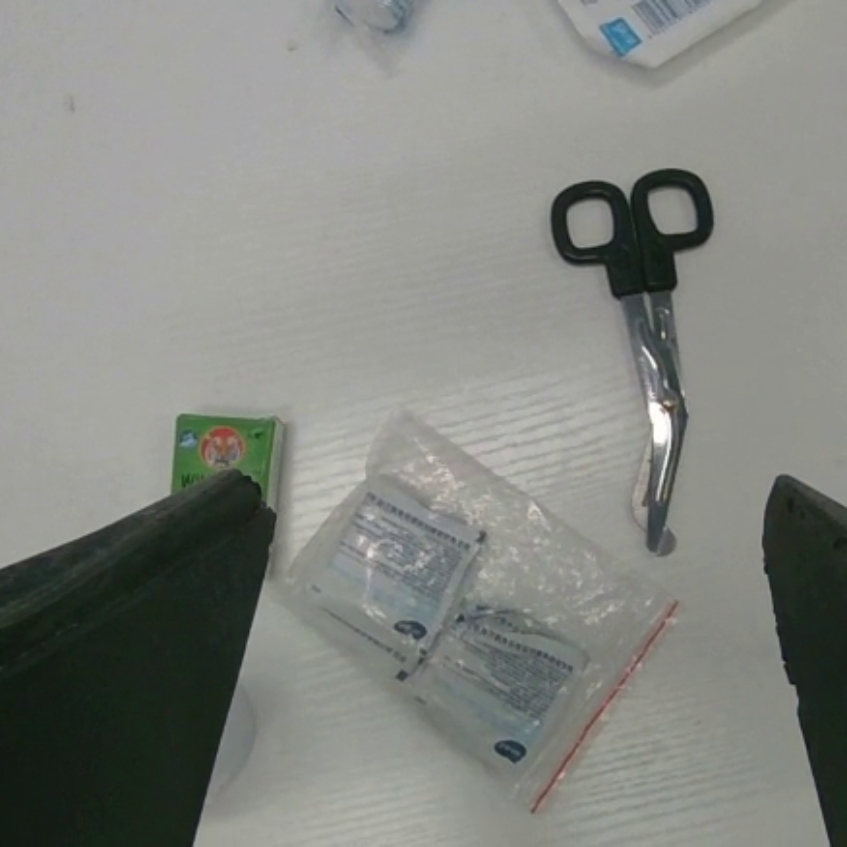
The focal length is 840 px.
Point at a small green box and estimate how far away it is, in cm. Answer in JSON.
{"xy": [215, 441], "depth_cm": 29.4}
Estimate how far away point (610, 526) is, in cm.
30.9
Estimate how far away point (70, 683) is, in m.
0.09
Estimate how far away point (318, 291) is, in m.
0.32
